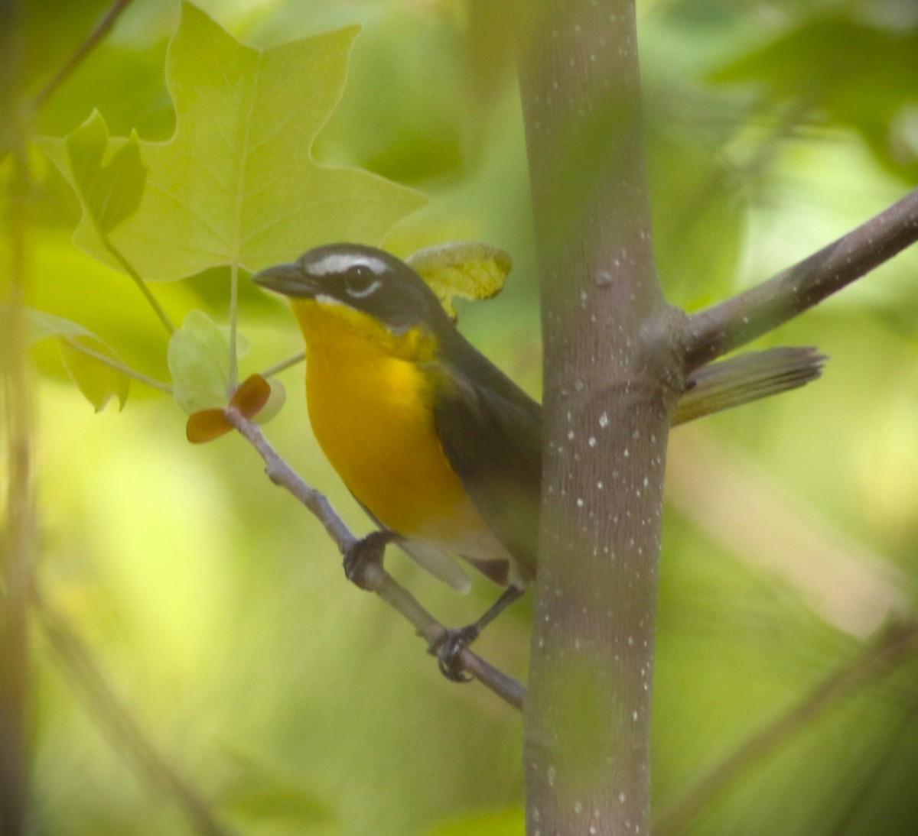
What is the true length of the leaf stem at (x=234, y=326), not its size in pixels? A ruler laid along the leaf stem at (x=234, y=326) would read about 32 millimetres.
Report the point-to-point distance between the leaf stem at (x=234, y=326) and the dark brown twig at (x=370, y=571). A straight line from the leaf stem at (x=234, y=326) to the dark brown twig at (x=370, y=571) would be 84 millimetres long.
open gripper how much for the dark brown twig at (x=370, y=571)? The width of the dark brown twig at (x=370, y=571) is 5 millimetres.
